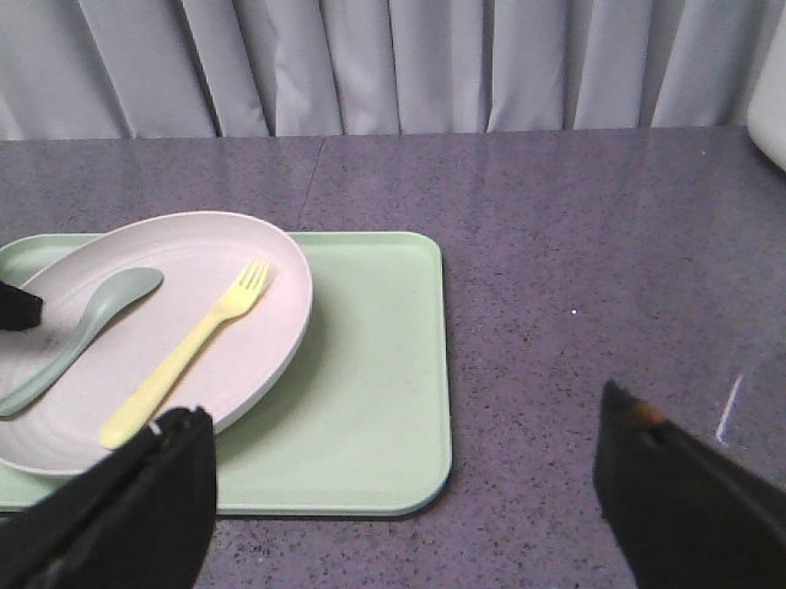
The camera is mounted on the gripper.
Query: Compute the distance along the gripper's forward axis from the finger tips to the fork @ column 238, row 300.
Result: Roughly 32.4 centimeters
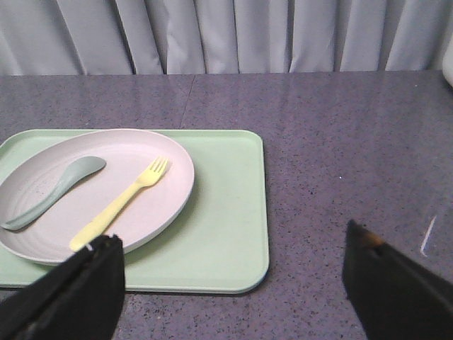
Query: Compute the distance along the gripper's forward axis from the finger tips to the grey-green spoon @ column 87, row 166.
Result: Roughly 32.0 centimeters
